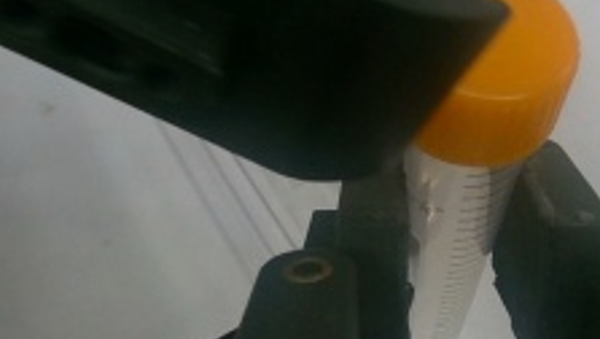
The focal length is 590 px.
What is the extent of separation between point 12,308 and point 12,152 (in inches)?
2.54

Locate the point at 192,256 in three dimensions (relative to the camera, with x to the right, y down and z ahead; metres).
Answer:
(-0.037, 0.031, 0.216)

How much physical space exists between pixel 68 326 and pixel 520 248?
6.80 inches

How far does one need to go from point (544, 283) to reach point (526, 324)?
0.40 inches

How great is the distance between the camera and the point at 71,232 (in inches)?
8.95

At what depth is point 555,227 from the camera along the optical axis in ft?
0.224

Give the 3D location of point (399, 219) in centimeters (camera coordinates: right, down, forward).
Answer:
(1.3, 0.6, 7.5)

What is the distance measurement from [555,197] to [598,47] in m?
0.203

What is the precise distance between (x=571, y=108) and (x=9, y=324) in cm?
22.1

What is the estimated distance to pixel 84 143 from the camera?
0.247 meters

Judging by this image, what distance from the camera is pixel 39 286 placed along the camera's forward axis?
0.218m

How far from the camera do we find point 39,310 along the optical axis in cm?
21.4

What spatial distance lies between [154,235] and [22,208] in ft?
0.168

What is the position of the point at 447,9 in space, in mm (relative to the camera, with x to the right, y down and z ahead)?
(10, -11, 39)

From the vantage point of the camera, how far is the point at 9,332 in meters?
0.211

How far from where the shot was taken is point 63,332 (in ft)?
0.683

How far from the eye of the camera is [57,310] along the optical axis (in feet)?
0.698

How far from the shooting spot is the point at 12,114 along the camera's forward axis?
259mm
